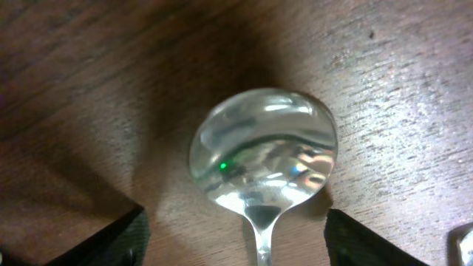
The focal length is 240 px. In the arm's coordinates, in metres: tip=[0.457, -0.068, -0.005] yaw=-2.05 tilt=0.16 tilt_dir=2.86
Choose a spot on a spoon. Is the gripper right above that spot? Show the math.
Spoon: at (263, 151)
Going straight down, the gripper lands at: (233, 214)
Gap right in the image ≈ 0.008 m
Gap up in the image ≈ 0.037 m
Image right, in the arm's axes = (cos(yaw), sin(yaw)) = (cos(-2.05), sin(-2.05)) = (-0.461, -0.887)
Image up, in the arm's axes = (-sin(yaw), cos(yaw)) = (0.887, -0.461)
Move = gap right · image right + gap up · image up = 0.008 · (-0.461, -0.887) + 0.037 · (0.887, -0.461) = (0.029, -0.024) m
Goal = tip + move = (0.457, -0.068) + (0.029, -0.024) = (0.486, -0.092) m
Distance to move = √(0.029² + (-0.024)²) = 0.038 m
Lined up (within 0.02 m)? 0.038 ≥ 0.02, so no
